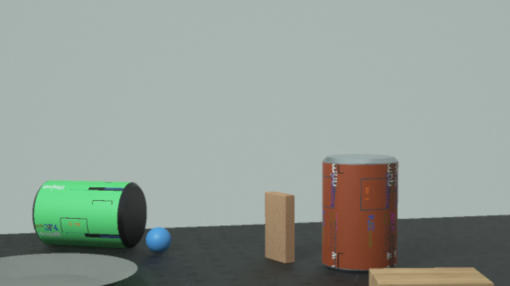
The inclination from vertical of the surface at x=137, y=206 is 0 degrees.
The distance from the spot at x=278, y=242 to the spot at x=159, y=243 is 13.4 centimetres.
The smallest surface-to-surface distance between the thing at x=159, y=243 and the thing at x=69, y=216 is 2.2 centimetres.
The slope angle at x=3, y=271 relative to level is 27 degrees.
